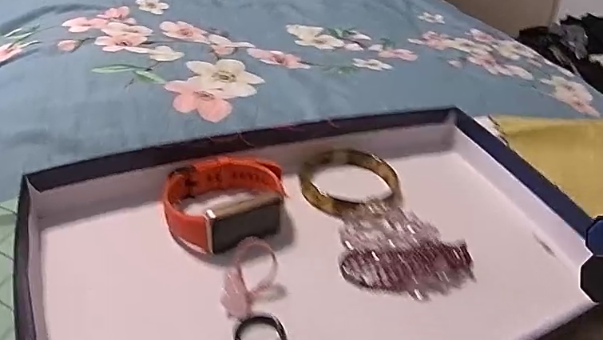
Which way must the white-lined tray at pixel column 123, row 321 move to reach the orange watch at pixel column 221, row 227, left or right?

right

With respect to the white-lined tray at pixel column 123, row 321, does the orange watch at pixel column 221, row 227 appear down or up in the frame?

up

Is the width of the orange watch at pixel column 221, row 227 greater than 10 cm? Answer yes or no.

no

